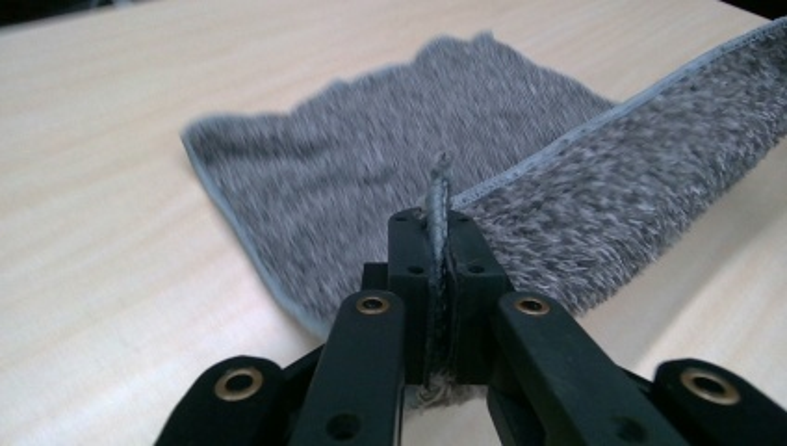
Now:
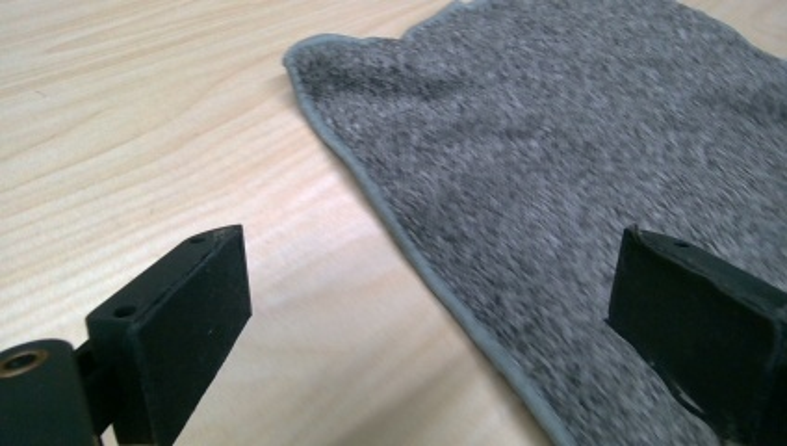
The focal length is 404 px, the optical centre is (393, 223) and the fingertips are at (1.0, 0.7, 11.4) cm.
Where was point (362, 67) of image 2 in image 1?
[246, 138]
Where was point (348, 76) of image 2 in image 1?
[234, 145]
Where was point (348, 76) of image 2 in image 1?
[234, 145]
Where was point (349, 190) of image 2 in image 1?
[228, 238]
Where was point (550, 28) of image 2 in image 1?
[418, 94]
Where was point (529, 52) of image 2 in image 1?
[396, 115]
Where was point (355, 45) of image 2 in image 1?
[242, 120]
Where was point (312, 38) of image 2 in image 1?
[203, 117]
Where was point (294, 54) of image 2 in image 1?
[188, 133]
